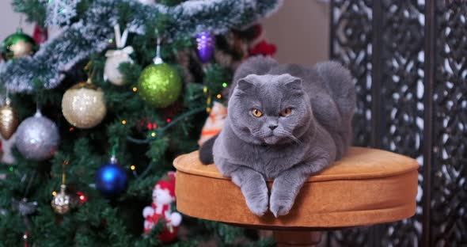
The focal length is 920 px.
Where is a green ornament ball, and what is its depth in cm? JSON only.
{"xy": [159, 85], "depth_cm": 164.3}
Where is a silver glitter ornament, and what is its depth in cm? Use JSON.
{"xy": [37, 138], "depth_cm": 169.3}
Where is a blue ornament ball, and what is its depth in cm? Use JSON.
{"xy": [111, 179], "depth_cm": 167.6}
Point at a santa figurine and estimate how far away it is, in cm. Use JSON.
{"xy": [163, 209], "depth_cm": 169.9}
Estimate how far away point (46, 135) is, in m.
1.703
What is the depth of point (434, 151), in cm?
174.7
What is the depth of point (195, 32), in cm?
169.5
